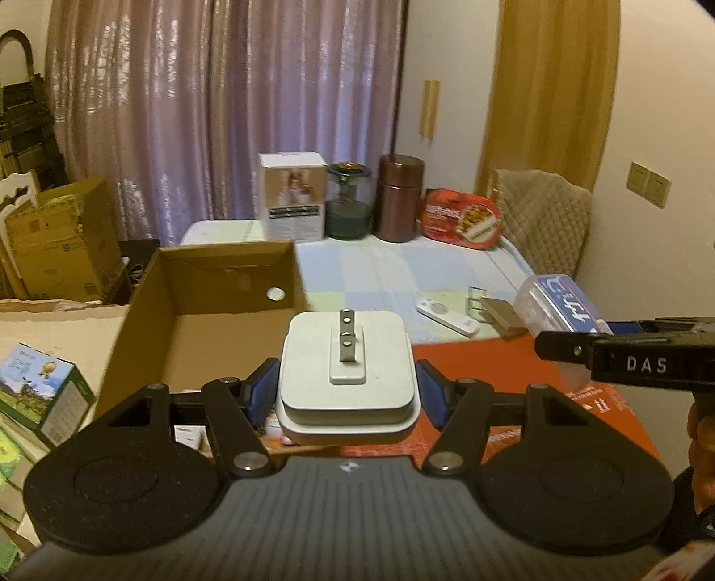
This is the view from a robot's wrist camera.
1. Depth to the open cardboard box at 214,286, please. Answer in a sentence.
In camera coordinates, the open cardboard box at 214,286 has a depth of 49.6 cm.
2. Could you figure out which of pixel 389,292 and the white plug at 347,380 is farther away? Answer in a sentence.
Out of pixel 389,292 and the white plug at 347,380, the one further from the camera is pixel 389,292.
3. Measure the straight-line distance from the white plug at 347,380 to the open cardboard box at 214,286. Answer in a sentence.
Going straight from the white plug at 347,380 to the open cardboard box at 214,286 covers 42.9 cm.
4. Pixel 314,483 and pixel 487,225: which one is nearer to the camera? Answer in a sentence.
From the camera's viewpoint, the closer of pixel 314,483 and pixel 487,225 is pixel 314,483.
5. Which is nearer to us in this shot, pixel 208,178 or pixel 355,405? Answer in a sentence.
In the comparison between pixel 208,178 and pixel 355,405, the closer to the camera is pixel 355,405.
6. Pixel 513,384 and pixel 104,337: which of them is farther from the lens? Tell me briefly.
For pixel 513,384 versus pixel 104,337, the deeper object is pixel 104,337.
